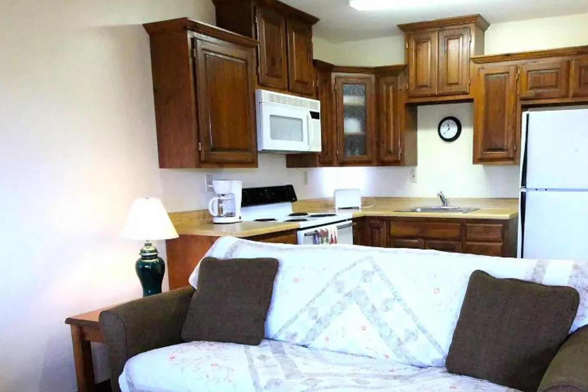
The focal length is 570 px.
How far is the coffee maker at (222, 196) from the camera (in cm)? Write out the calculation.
Opposite edges: (225, 179), (225, 223)
Actual size ≈ 29.2 cm
Size in the image = 223 - 179 = 44 px
Distance from the camera = focal length × actual size / size in the image = 570 × 29.2 / 44 = 378.3 cm
